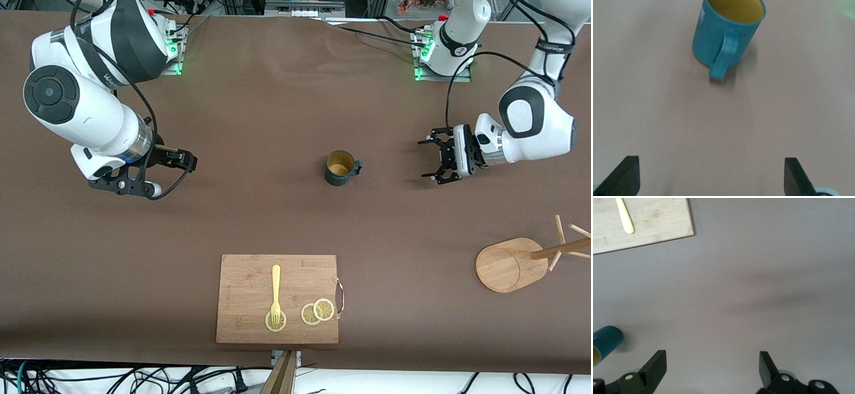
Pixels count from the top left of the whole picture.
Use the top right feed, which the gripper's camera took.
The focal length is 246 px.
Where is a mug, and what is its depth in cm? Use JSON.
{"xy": [726, 32], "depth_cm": 28.7}
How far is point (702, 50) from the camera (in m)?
0.332
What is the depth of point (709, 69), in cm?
32.6
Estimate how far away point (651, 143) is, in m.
0.264
